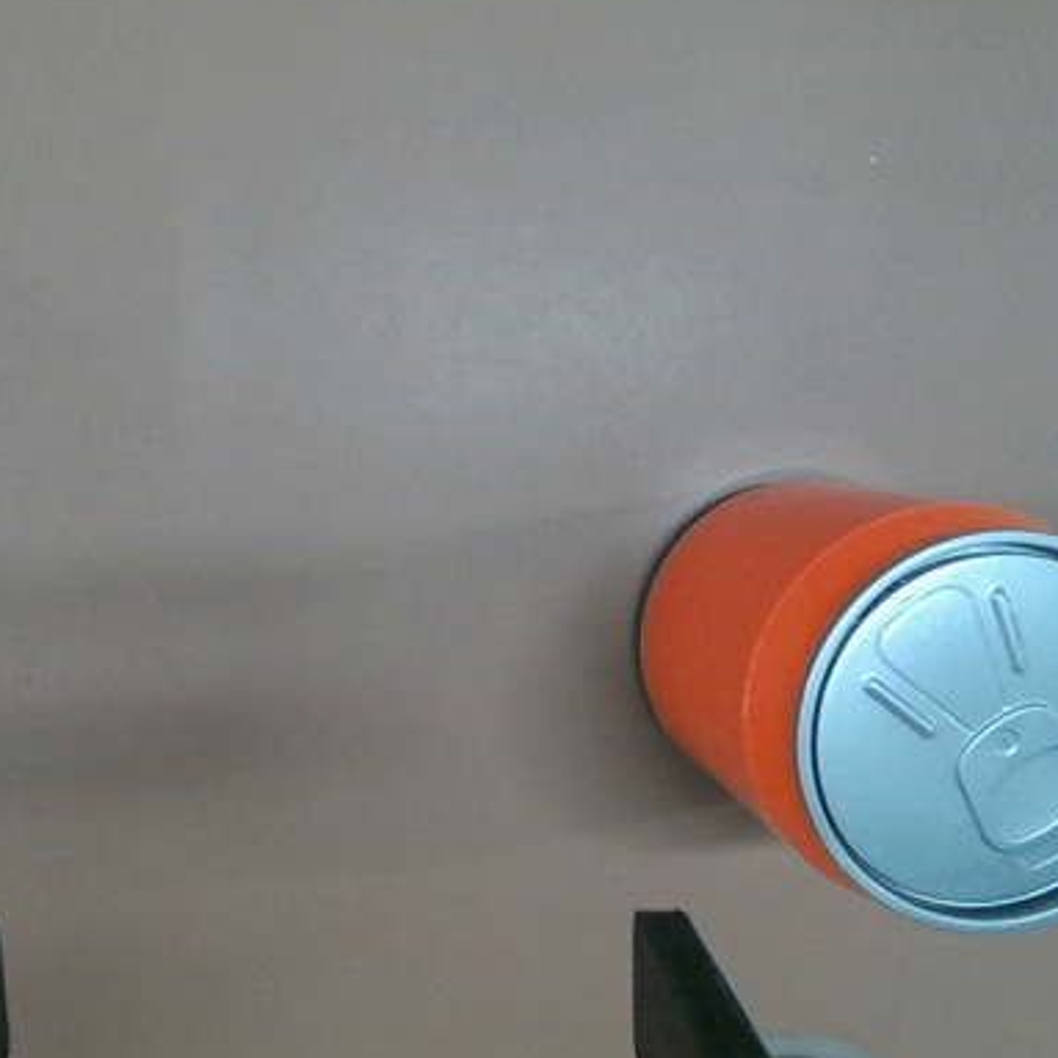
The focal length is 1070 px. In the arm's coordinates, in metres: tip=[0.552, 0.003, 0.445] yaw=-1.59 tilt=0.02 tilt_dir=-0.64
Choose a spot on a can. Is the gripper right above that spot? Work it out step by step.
Can: pixel (924, 705)
Going straight down, the gripper lands at: (353, 570)
Gap right in the image ≈ 0.228 m
Gap up in the image ≈ -0.034 m
Image right, in the arm's axes = (cos(yaw), sin(yaw)) = (cos(-1.59), sin(-1.59)) = (-0.019, -1.000)
Image up, in the arm's axes = (-sin(yaw), cos(yaw)) = (1.000, -0.019)
Move = gap right × image right + gap up × image up = 0.228 × (-0.019, -1.000) + (-0.034) × (1.000, -0.019) = (-0.038, -0.227) m
New position = tip + move = (0.552, 0.003) + (-0.038, -0.227) = (0.514, -0.224) m
Distance to move = √((-0.038)² + (-0.227)²) = 0.230 m
Lined up (within 0.02 m)? 0.230 ≥ 0.02, so no
